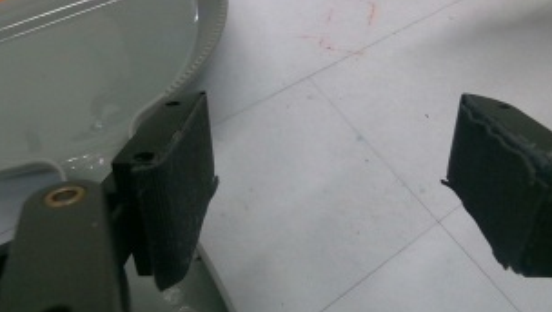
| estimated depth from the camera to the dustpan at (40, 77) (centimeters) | 20.0 |
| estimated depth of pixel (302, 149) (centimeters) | 17.7 |
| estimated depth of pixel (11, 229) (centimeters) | 16.1 |
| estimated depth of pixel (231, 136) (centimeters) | 18.1 |
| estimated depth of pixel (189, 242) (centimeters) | 9.2 |
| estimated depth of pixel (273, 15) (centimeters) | 22.1 |
